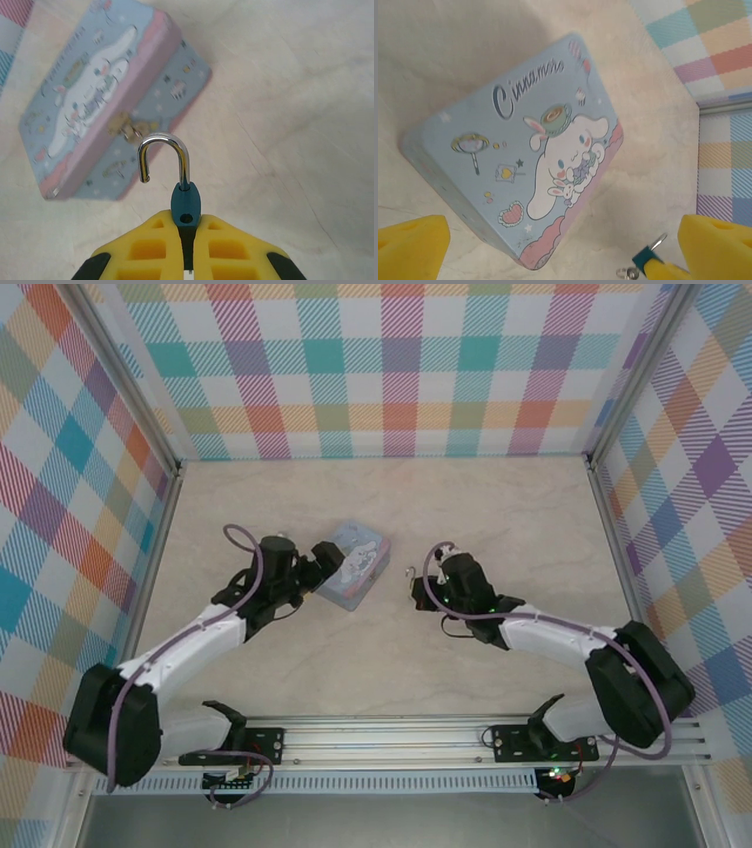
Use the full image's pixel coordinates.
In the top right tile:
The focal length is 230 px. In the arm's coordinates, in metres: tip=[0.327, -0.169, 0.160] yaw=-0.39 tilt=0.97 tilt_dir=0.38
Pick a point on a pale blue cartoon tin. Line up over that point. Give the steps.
Pale blue cartoon tin: pixel (518, 163)
Going straight down, the gripper lands at: (481, 210)
Error right in the picture ≈ 0.025 m
Error up in the picture ≈ 0.030 m
Picture right, in the arm's axes = (cos(yaw), sin(yaw)) = (cos(-0.39), sin(-0.39)) = (0.925, -0.380)
Picture up, in the arm's axes = (-sin(yaw), cos(yaw)) = (0.380, 0.925)
Move = error right * picture right + error up * picture up = 0.025 * (0.925, -0.380) + 0.030 * (0.380, 0.925) = (0.035, 0.018) m
New position = tip + move = (0.327, -0.169) + (0.035, 0.018) = (0.362, -0.151) m
Length of the move = sqrt(0.035^2 + 0.018^2) = 0.039 m
Already lined up (within 0.02 m)? 0.039 >= 0.02, so no
